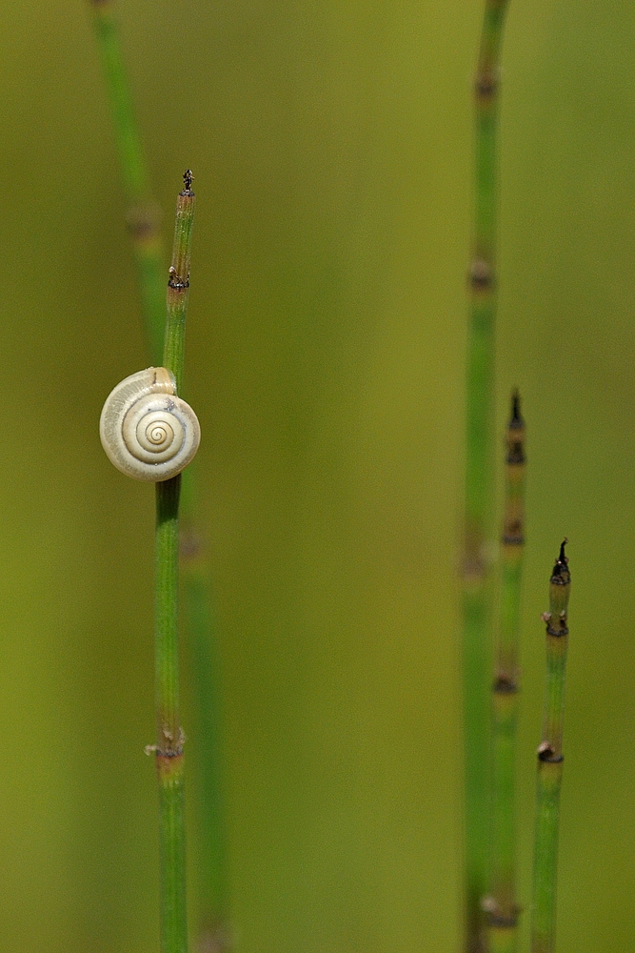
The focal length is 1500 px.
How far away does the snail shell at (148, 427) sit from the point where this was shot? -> 7.1 inches
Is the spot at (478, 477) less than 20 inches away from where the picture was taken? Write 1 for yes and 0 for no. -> 1
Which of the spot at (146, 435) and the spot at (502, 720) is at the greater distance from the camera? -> the spot at (502, 720)
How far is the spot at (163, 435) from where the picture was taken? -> 7.1 inches
